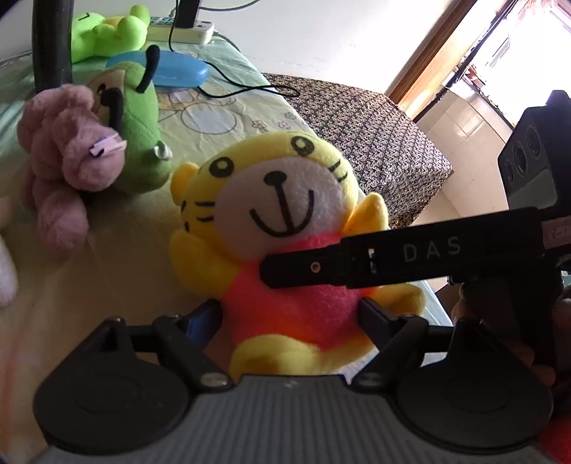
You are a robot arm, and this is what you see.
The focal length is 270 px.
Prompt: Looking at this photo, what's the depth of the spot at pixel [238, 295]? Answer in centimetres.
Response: Estimated at 13.4 cm.

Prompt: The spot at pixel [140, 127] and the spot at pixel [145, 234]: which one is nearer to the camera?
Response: That would be the spot at pixel [140, 127].

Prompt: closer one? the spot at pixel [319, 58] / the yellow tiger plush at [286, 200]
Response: The yellow tiger plush at [286, 200] is closer to the camera.

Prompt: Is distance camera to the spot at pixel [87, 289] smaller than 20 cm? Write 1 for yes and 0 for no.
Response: 1

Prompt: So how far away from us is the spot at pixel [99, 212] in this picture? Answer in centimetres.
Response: Depth: 16.1 cm.

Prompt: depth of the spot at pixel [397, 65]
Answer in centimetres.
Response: Maybe 90.5 cm.

